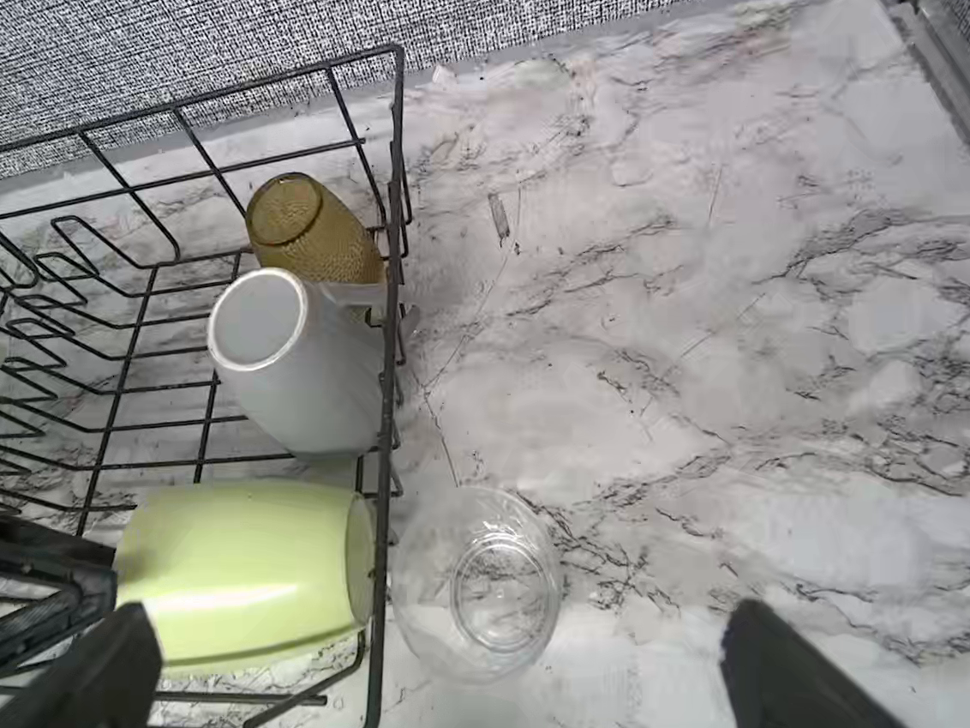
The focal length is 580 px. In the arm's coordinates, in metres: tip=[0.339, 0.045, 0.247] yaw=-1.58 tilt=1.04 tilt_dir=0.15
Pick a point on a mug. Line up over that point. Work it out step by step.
Mug: at (296, 353)
Spot straight below the gripper: (548, 669)
Error right in the picture ≈ -0.090 m
Error up in the picture ≈ 0.115 m
Picture right, in the arm's axes = (cos(yaw), sin(yaw)) = (cos(-1.58), sin(-1.58)) = (-0.009, -1.000)
Picture up, in the arm's axes = (-sin(yaw), cos(yaw)) = (1.000, -0.009)
Move = error right * picture right + error up * picture up = -0.090 * (-0.009, -1.000) + 0.115 * (1.000, -0.009) = (0.116, 0.089) m
New position = tip + move = (0.339, 0.045) + (0.116, 0.089) = (0.455, 0.134) m
Distance to move = sqrt(0.116^2 + 0.089^2) = 0.146 m
Lined up already (within 0.02 m)? 0.146 >= 0.02, so no
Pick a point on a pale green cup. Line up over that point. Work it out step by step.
Pale green cup: at (245, 560)
Spot straight below the gripper: (548, 669)
Error right in the picture ≈ -0.118 m
Error up in the picture ≈ 0.039 m
Picture right, in the arm's axes = (cos(yaw), sin(yaw)) = (cos(-1.58), sin(-1.58)) = (-0.009, -1.000)
Picture up, in the arm's axes = (-sin(yaw), cos(yaw)) = (1.000, -0.009)
Move = error right * picture right + error up * picture up = -0.118 * (-0.009, -1.000) + 0.039 * (1.000, -0.009) = (0.040, 0.118) m
New position = tip + move = (0.339, 0.045) + (0.040, 0.118) = (0.379, 0.163) m
Distance to move = sqrt(0.040^2 + 0.118^2) = 0.125 m
Lined up already (within 0.02 m)? 0.125 >= 0.02, so no
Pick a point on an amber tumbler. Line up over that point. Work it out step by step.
Amber tumbler: at (308, 235)
Spot straight below the gripper: (548, 669)
Error right in the picture ≈ -0.103 m
Error up in the picture ≈ 0.198 m
Picture right, in the arm's axes = (cos(yaw), sin(yaw)) = (cos(-1.58), sin(-1.58)) = (-0.009, -1.000)
Picture up, in the arm's axes = (-sin(yaw), cos(yaw)) = (1.000, -0.009)
Move = error right * picture right + error up * picture up = -0.103 * (-0.009, -1.000) + 0.198 * (1.000, -0.009) = (0.199, 0.101) m
New position = tip + move = (0.339, 0.045) + (0.199, 0.101) = (0.538, 0.146) m
Distance to move = sqrt(0.199^2 + 0.101^2) = 0.223 m
Lined up already (within 0.02 m)? 0.223 >= 0.02, so no
